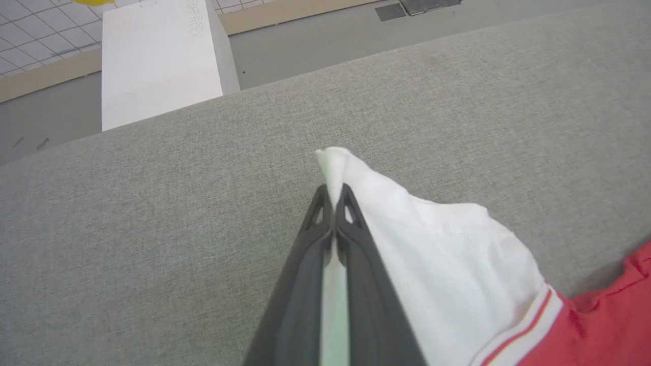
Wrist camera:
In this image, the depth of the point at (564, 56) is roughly 19 centimetres.
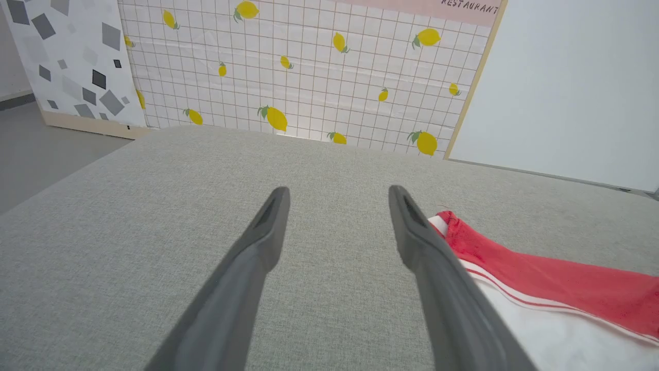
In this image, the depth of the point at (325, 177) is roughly 35 centimetres.
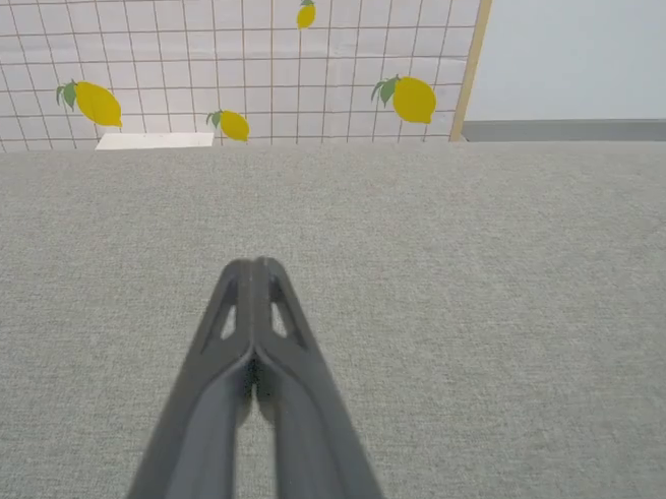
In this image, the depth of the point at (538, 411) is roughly 24 centimetres.
